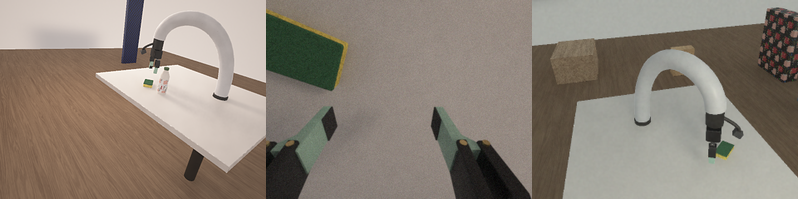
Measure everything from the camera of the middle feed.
Query: the sponge relative to the jaws, all three axes please
I need it in centimetres.
Result: left: 8.6; up: 5.4; forward: 4.4
